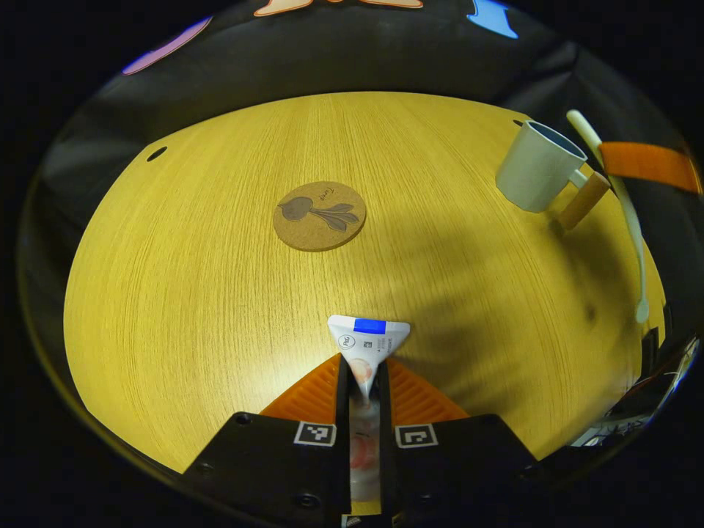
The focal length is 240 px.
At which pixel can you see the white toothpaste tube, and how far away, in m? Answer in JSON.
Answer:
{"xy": [367, 338], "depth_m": 0.129}

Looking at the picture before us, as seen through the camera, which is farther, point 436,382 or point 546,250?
point 546,250

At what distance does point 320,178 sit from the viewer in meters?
0.234

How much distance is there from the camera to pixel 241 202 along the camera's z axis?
22.4 cm

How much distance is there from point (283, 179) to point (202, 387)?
0.805 feet

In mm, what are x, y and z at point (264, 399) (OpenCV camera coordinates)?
(-66, 111, 137)

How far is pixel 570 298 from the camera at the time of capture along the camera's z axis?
0.159 meters

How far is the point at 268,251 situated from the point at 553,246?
0.294 meters

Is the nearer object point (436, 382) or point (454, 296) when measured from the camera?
point (436, 382)

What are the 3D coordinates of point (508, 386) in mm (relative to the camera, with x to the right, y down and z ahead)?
(121, 110, 130)

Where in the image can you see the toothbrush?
[633, 229]

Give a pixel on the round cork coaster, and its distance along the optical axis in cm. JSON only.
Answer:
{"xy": [320, 215], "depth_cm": 20.5}

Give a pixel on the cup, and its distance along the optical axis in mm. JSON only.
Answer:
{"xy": [537, 176], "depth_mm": 168}

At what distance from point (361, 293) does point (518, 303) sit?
0.136 meters

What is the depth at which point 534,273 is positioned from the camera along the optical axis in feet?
0.571

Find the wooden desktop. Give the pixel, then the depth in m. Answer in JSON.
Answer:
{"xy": [207, 279], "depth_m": 0.183}

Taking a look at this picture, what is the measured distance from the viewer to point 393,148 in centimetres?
25.8

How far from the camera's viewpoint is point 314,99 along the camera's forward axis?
0.374m

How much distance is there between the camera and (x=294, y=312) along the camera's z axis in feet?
0.550

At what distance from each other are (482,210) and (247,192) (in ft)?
0.821

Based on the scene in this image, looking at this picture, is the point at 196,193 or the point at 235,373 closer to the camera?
the point at 235,373

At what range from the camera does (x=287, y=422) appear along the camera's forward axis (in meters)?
0.066
